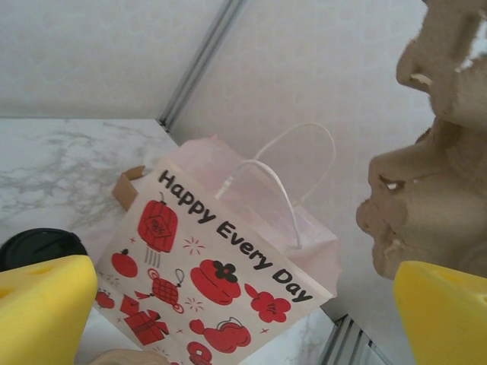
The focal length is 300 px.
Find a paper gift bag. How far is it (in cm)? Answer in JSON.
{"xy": [205, 299], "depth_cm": 32.5}
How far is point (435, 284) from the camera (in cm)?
7.5
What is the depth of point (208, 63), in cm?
80.5
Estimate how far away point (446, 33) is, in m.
0.121
